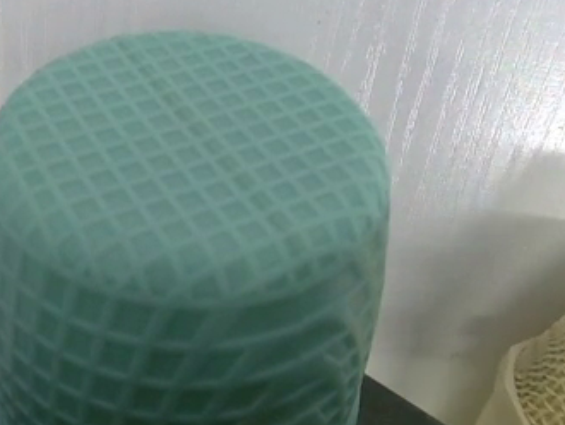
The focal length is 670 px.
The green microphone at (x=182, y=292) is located 9.1cm from the end effector's fingertips.
